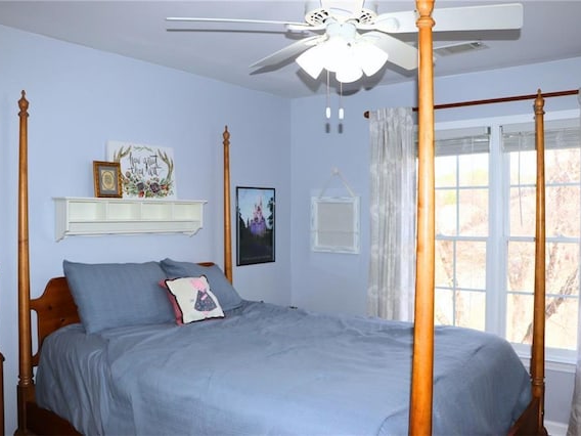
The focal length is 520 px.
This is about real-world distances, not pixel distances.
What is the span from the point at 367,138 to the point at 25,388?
3.17m

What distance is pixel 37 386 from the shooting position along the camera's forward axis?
117 inches

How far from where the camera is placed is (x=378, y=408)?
1842 mm

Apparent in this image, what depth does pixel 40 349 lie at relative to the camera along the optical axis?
10.1 ft

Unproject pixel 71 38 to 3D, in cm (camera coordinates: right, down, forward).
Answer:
(-136, -111, 325)

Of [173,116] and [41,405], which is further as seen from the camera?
[173,116]

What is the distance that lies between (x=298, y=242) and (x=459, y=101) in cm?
194

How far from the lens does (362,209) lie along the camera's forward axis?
15.1 feet

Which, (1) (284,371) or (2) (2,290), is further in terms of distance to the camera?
(2) (2,290)

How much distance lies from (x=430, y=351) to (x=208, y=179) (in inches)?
122

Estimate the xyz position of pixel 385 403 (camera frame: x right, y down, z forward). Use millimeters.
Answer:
(343, 672, 1883)

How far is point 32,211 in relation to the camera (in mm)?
3145

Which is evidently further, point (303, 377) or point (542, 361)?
point (542, 361)

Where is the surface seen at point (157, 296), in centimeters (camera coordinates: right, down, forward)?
(-83, 48, 324)

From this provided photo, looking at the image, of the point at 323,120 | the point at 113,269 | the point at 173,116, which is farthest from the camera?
the point at 323,120

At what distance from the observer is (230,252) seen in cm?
411

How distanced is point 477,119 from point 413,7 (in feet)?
5.13

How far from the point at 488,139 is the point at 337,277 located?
178 cm

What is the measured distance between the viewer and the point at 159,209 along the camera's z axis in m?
3.79

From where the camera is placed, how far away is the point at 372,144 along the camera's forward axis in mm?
4389

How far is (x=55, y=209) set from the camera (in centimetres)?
324

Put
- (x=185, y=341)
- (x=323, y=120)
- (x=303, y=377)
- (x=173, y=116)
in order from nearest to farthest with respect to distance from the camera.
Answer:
1. (x=303, y=377)
2. (x=185, y=341)
3. (x=173, y=116)
4. (x=323, y=120)

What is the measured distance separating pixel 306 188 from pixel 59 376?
2.80 metres
